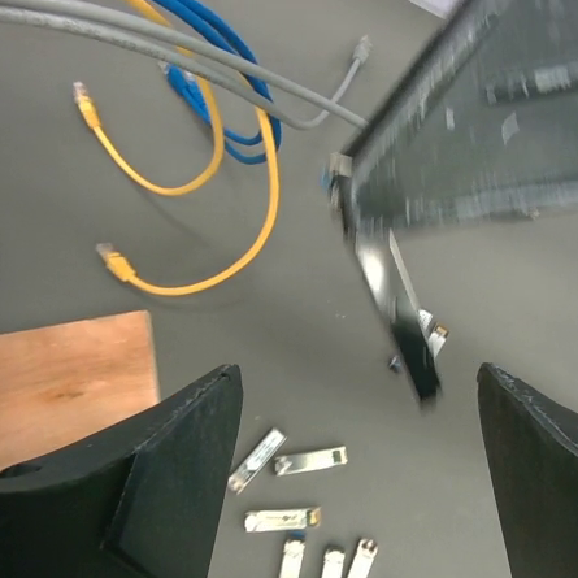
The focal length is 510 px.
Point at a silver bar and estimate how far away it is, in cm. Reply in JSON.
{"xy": [265, 450], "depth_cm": 40.0}
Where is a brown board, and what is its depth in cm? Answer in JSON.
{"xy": [17, 395], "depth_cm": 39.0}
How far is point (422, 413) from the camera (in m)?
0.425
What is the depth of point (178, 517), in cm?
9.9
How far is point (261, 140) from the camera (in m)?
0.473
